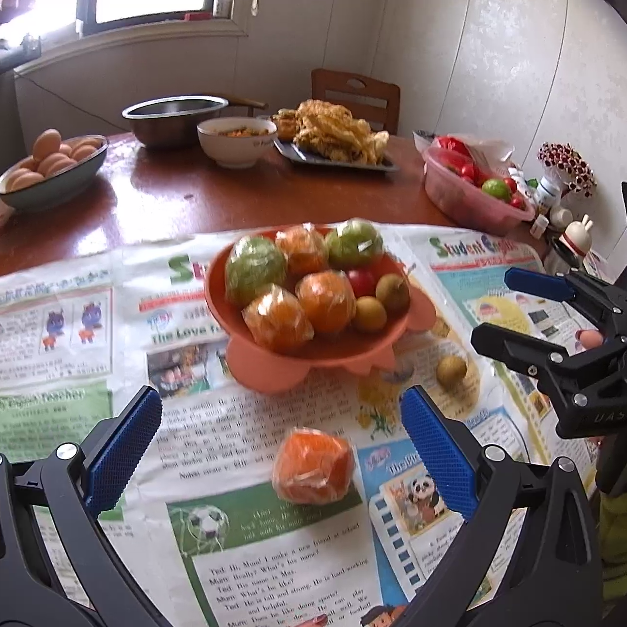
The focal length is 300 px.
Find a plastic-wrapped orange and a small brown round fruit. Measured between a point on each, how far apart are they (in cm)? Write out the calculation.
Plastic-wrapped orange: at (327, 298), depth ≈ 18.4 cm
Small brown round fruit: at (370, 311), depth ≈ 20.2 cm
Difference in the image plane ≈ 3.5 cm
Depth difference = 20.2 - 18.4 = 1.8 cm
Total distance = √(difference in the image plane² + depth difference²) = √(3.5² + 1.8²) = 3.9 cm
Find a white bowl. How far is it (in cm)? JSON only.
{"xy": [230, 151], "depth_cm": 35.1}
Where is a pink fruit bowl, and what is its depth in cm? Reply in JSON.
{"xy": [262, 370], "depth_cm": 16.0}
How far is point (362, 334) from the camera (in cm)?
20.9
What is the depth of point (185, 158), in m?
0.41
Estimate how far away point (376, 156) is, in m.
0.43
